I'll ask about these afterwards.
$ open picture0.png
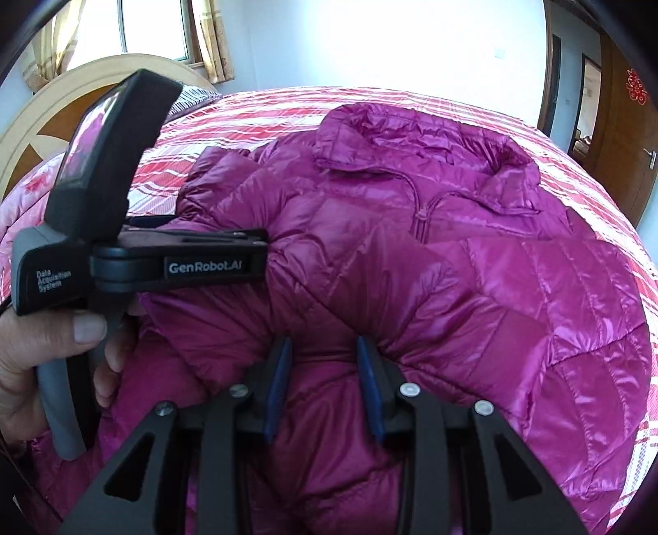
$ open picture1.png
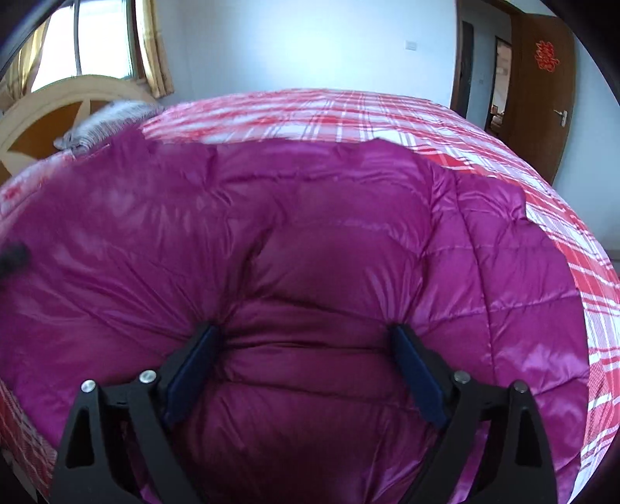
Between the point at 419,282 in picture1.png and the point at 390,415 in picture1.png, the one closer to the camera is the point at 390,415 in picture1.png.
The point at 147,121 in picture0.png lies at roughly 65 millimeters from the camera.
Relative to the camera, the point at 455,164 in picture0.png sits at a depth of 232 millimeters.
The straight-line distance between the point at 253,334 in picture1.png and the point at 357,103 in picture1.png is 757 millimeters.
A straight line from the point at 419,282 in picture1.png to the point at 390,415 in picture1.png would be 66 millimeters long.
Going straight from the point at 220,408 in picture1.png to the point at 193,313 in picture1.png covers 52 millimeters.
